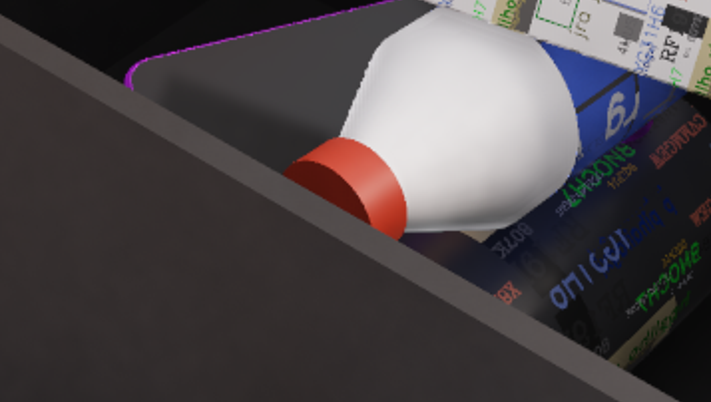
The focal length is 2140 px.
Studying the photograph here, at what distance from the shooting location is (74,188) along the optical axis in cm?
45.7

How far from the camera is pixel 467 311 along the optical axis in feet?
1.26

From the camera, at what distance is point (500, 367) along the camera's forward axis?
385 millimetres

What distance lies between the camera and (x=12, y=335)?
52.0 centimetres

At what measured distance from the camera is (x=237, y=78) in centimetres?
62.1
